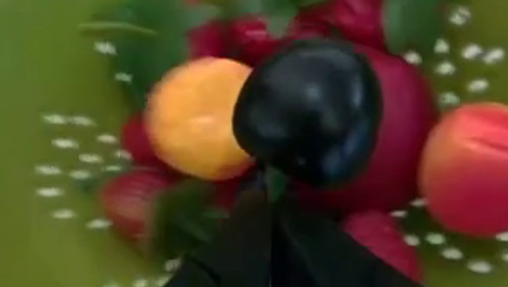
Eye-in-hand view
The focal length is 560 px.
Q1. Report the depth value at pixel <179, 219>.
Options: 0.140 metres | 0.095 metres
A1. 0.140 metres

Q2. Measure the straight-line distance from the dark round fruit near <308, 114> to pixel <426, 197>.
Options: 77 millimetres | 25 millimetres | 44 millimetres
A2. 44 millimetres

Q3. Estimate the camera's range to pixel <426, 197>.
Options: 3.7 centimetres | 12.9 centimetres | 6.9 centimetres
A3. 12.9 centimetres

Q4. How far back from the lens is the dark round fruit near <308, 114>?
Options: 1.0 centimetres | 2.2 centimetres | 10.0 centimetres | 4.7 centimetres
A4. 10.0 centimetres

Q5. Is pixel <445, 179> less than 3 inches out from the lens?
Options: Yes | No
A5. No

